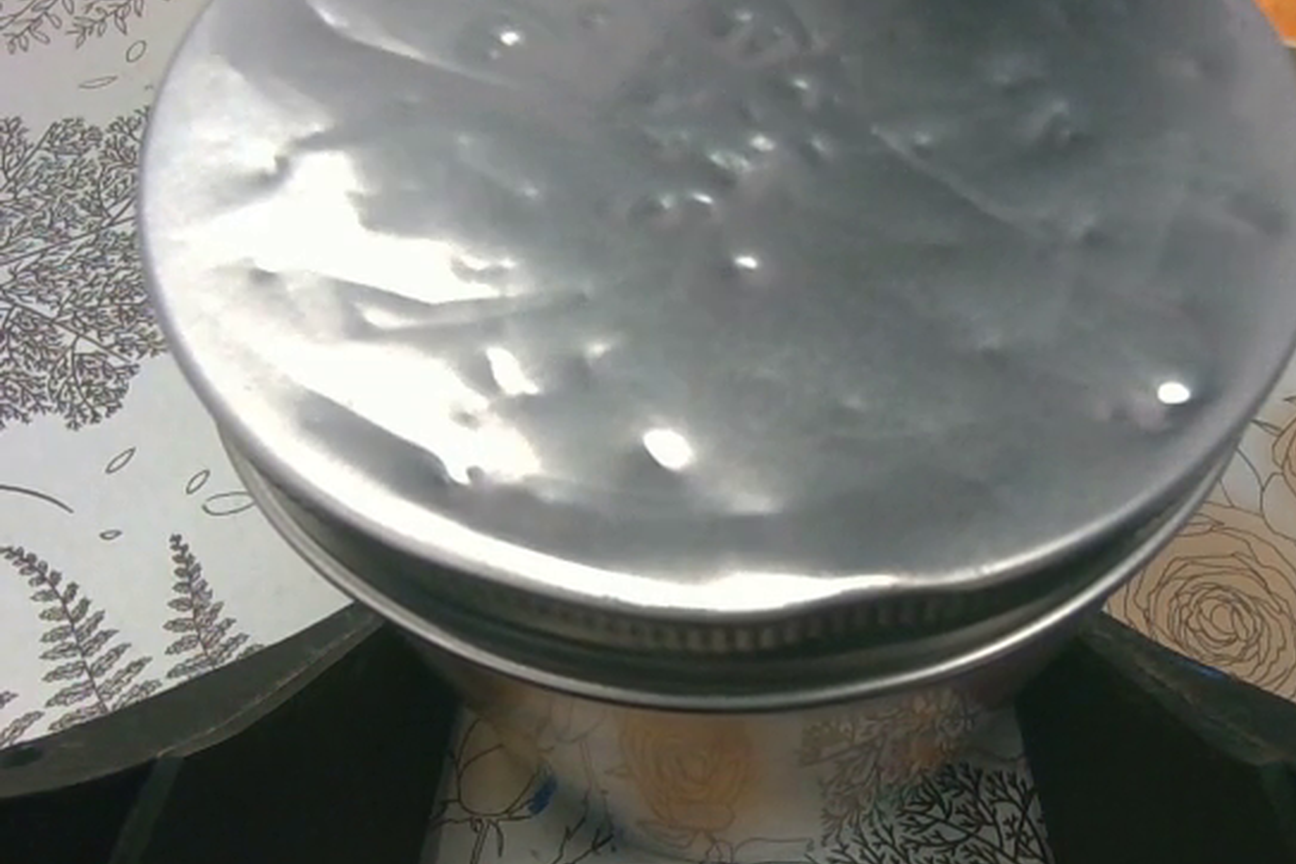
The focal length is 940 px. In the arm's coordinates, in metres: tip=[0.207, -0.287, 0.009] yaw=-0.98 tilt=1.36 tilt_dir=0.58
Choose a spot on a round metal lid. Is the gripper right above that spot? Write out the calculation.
Round metal lid: pixel (659, 258)
Where the gripper would land: (736, 596)
Gap right in the picture: about -0.008 m
Gap up in the picture: about -0.013 m (as if seen from straight overhead; perspective puts the point's pixel above the landing spot)
Picture right, in the arm's axes = (cos(yaw), sin(yaw)) = (cos(-0.98), sin(-0.98)) = (0.557, -0.830)
Picture up, in the arm's axes = (-sin(yaw), cos(yaw)) = (0.830, 0.557)
Move = gap right * picture right + gap up * picture up = -0.008 * (0.557, -0.830) + (-0.013) * (0.830, 0.557) = (-0.015, -0.001) m
Target = tip + move = (0.207, -0.287) + (-0.015, -0.001) = (0.192, -0.288) m
Distance to move = sqrt((-0.015)^2 + (-0.001)^2) = 0.015 m
Lined up (within 0.02 m)? 0.015 < 0.02, so yes
